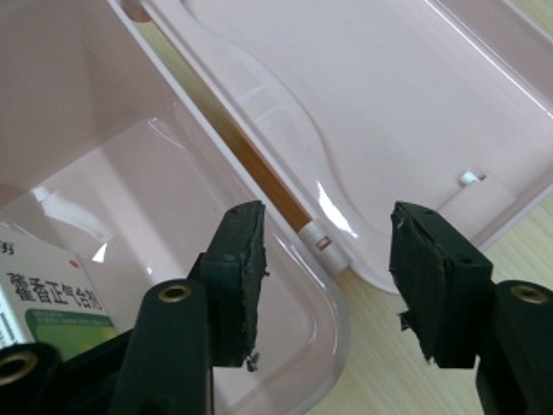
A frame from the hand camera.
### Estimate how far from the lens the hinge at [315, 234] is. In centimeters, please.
12.5

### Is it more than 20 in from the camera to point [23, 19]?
No

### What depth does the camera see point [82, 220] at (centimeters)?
26.8

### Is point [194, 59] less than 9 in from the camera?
Yes

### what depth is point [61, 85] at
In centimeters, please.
22.3

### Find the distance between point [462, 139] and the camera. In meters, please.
0.179

